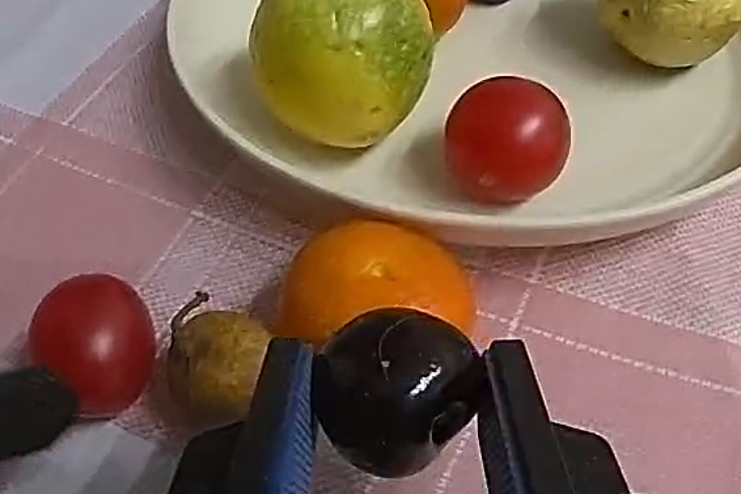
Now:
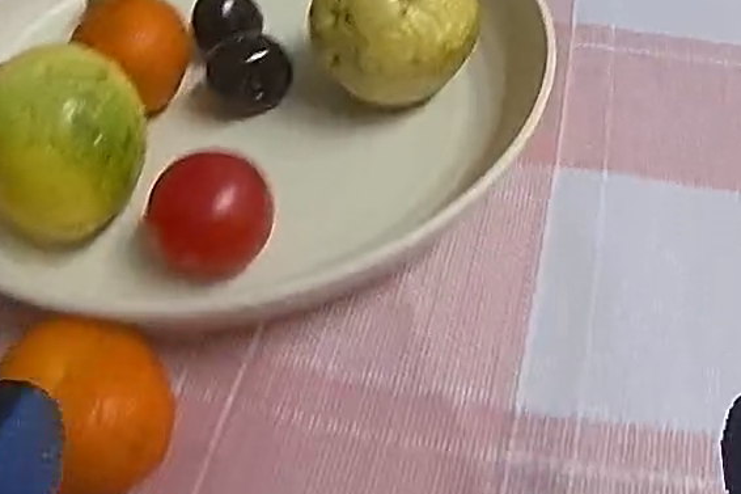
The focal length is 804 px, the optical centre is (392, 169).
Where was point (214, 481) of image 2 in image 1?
hidden
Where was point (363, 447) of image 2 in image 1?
[645, 381]
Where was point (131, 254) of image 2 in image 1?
[410, 168]
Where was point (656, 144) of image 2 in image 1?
out of view
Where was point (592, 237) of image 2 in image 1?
out of view
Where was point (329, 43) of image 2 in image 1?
out of view
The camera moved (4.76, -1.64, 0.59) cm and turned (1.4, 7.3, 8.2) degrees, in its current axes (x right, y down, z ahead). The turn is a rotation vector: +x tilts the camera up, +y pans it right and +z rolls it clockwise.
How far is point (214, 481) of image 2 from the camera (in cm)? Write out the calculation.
Match in image 1: hidden, so can't triangulate
Estimated depth: about 16.3 cm
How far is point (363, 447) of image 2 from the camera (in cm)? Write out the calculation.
Match in image 1: (645, 381)
Lens distortion: too large to triangulate
Estimated depth: about 16.8 cm
